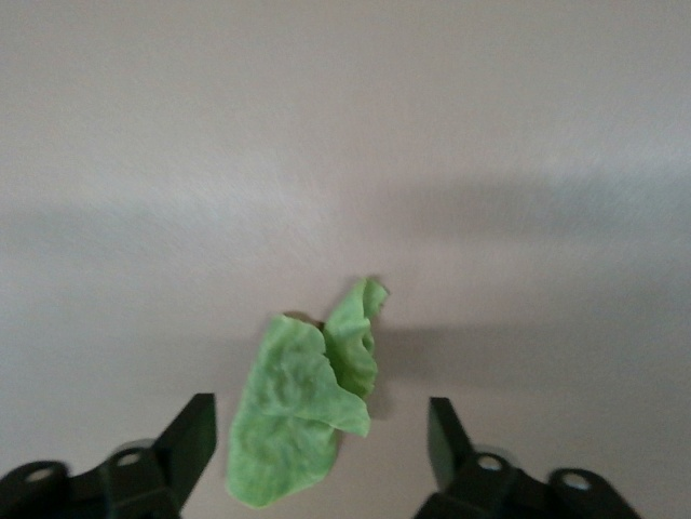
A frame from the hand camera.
Looking at this photo, what's the depth of pixel (452, 368)? Answer: 23.1 centimetres
How far from the camera would you say the green lettuce at pixel (297, 416) is? Answer: 23.5 centimetres
depth from camera for pixel (556, 324) Answer: 22.3 centimetres
Give the depth of pixel (656, 18) relative to the camera. Answer: 19.9 centimetres
please estimate depth for pixel (339, 168) Answer: 22.2 centimetres
Tell me if pixel (379, 252) is beyond 9.9 centimetres from the camera. Answer yes or no. Answer: yes
